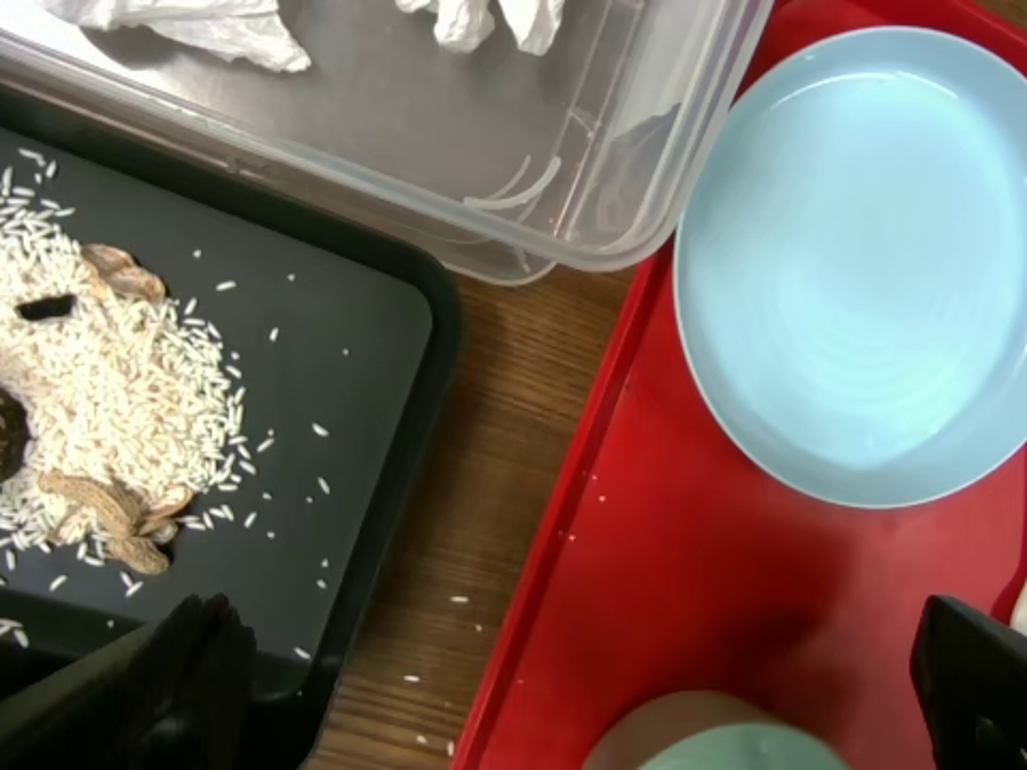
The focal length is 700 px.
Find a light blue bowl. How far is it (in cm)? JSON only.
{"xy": [888, 227], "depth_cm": 28.5}
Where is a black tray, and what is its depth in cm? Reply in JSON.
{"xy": [371, 300], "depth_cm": 24.9}
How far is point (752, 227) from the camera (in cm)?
27.3
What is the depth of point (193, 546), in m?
0.245
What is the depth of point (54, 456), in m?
0.227
